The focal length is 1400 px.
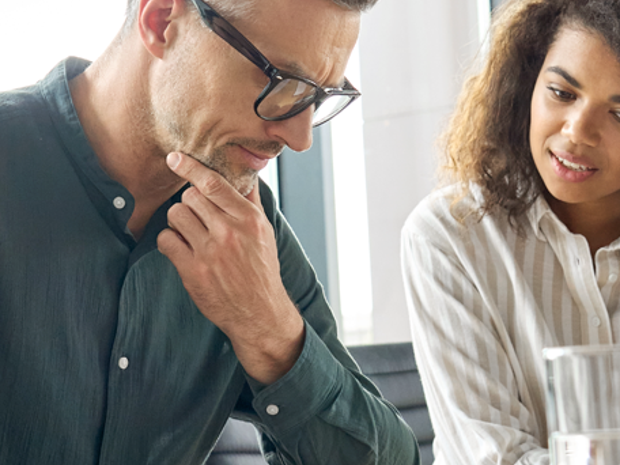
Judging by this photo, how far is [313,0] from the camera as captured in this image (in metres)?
1.65

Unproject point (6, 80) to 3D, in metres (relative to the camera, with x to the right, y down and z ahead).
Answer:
(-0.66, -0.33, 3.00)

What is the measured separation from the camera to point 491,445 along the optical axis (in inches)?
80.1

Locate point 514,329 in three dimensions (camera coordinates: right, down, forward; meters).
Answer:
(0.33, 0.16, 2.26)

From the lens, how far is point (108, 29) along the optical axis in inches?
129

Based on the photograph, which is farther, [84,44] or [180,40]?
[84,44]

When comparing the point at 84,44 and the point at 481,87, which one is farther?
the point at 84,44

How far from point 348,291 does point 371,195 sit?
274mm

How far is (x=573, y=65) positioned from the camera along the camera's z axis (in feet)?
7.72

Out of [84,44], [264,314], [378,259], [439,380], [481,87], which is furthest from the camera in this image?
[378,259]

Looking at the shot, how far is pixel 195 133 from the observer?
5.42 ft

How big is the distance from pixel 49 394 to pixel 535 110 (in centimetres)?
113

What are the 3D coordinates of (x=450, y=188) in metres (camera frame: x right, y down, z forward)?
(0.24, -0.08, 2.44)

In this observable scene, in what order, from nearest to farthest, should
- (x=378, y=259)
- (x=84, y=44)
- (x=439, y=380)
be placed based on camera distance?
(x=439, y=380) → (x=84, y=44) → (x=378, y=259)

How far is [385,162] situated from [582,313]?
1605 millimetres

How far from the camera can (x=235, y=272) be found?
5.07 feet

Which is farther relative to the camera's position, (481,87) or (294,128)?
(481,87)

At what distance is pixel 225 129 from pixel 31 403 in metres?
0.39

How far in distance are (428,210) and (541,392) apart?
15.0 inches

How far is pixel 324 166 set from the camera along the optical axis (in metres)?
3.64

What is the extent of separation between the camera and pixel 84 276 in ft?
5.20

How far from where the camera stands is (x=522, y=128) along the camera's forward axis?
8.17 feet

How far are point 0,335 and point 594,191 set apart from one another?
116 cm
